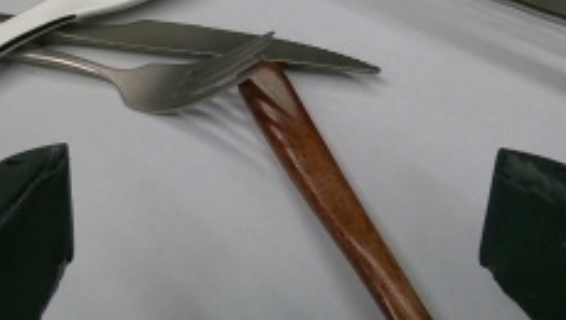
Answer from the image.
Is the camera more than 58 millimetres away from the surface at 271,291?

Yes.

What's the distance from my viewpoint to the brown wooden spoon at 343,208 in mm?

Roughly 147 millimetres.

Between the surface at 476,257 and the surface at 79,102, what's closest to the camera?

The surface at 476,257.

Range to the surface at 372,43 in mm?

Roughly 191 millimetres.

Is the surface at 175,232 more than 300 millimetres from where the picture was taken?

No.

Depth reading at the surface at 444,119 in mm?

Roughly 169 millimetres.

